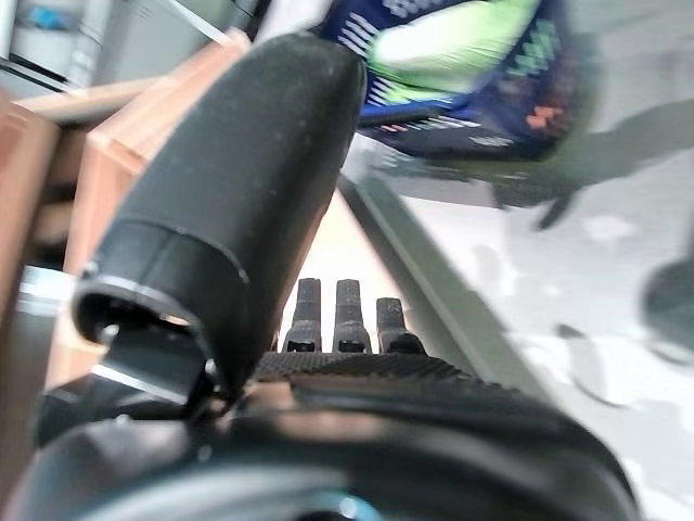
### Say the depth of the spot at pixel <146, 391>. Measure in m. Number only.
0.052

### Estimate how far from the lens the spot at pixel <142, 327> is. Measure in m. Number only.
0.056

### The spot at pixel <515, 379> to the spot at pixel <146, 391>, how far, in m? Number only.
0.664

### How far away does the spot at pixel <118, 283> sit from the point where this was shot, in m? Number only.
0.049

